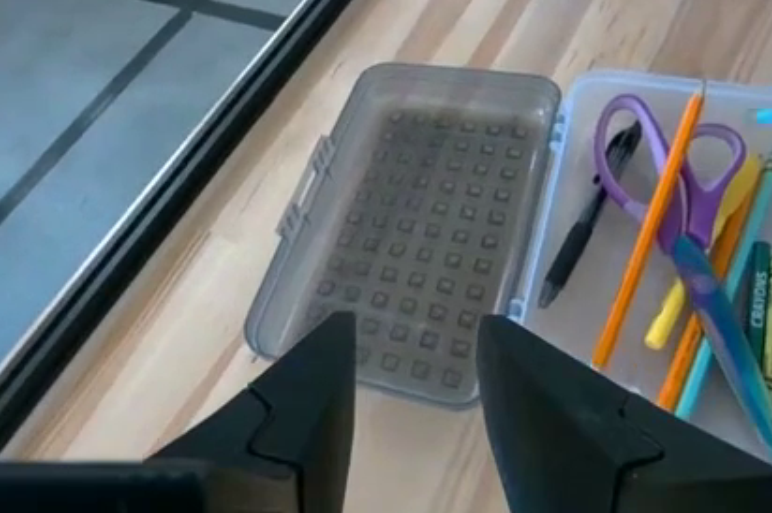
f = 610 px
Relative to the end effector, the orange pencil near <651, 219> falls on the right.
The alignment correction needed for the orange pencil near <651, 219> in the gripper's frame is 13.2 centimetres to the right and 3.9 centimetres down.
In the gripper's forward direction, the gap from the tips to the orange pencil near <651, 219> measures 19.9 centimetres.
